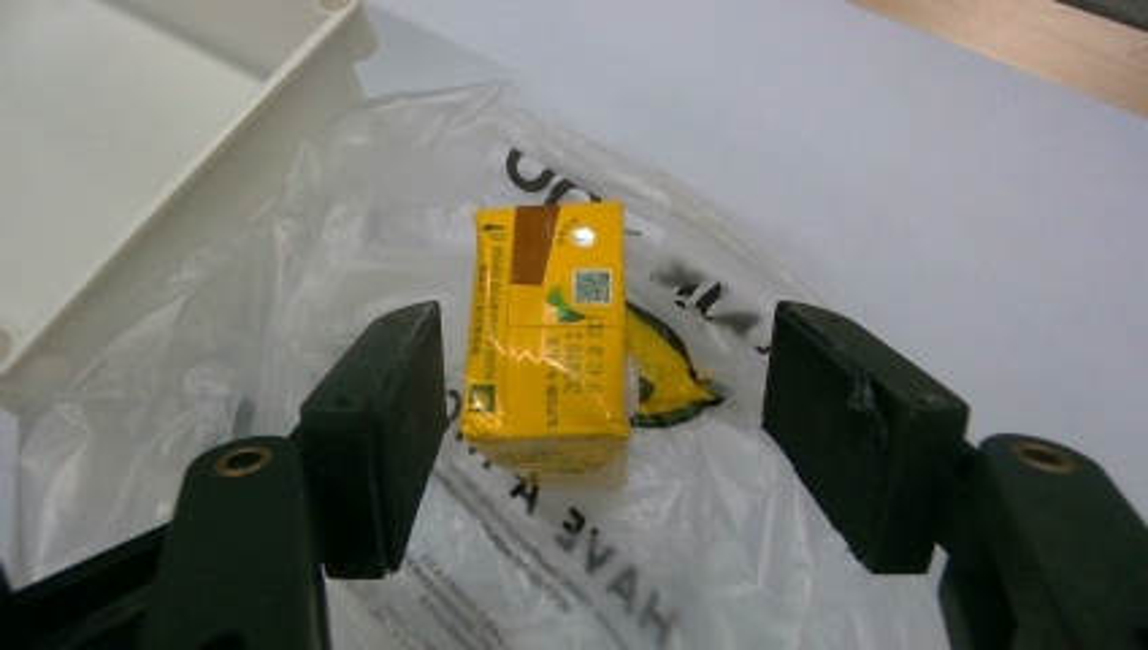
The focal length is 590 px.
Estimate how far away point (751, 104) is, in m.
0.297
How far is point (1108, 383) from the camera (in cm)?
23.7
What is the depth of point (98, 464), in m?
0.189
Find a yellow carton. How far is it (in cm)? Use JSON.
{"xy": [548, 348], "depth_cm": 14.3}
